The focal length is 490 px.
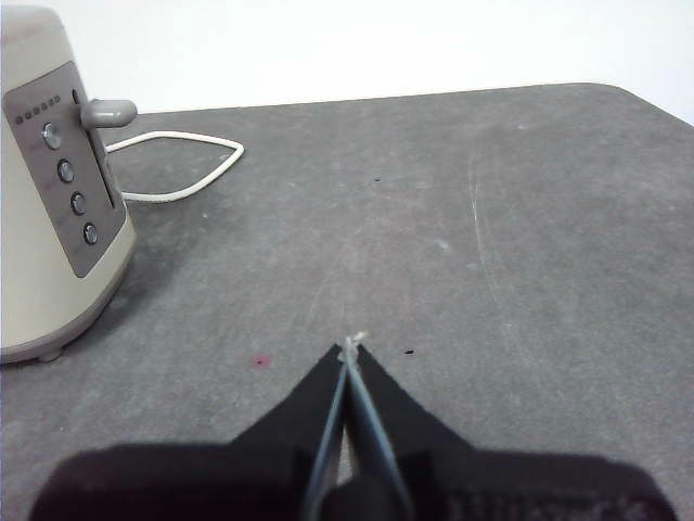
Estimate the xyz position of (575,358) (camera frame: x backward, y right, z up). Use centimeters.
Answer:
(-28.4, 12.7, -5.7)

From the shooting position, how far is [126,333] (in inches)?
12.56

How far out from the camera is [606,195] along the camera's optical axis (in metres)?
0.44

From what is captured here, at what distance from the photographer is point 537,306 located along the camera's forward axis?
1.059 ft

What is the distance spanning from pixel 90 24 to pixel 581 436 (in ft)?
2.44

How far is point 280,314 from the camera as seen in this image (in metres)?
0.33

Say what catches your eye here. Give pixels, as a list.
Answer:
- white cord [208, 181]

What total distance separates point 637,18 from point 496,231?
1.631ft

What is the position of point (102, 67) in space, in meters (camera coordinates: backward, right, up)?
(-0.691, -0.356, 0.269)

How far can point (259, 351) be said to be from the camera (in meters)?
0.30

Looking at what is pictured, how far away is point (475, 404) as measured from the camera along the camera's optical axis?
260 millimetres

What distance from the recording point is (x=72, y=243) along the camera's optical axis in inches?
11.31

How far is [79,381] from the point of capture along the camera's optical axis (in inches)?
11.24

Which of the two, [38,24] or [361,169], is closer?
[38,24]

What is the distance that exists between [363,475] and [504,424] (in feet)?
0.56

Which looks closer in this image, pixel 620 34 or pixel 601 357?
pixel 601 357

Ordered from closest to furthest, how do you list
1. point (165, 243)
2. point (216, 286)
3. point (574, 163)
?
point (216, 286), point (165, 243), point (574, 163)

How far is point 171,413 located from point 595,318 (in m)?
0.26
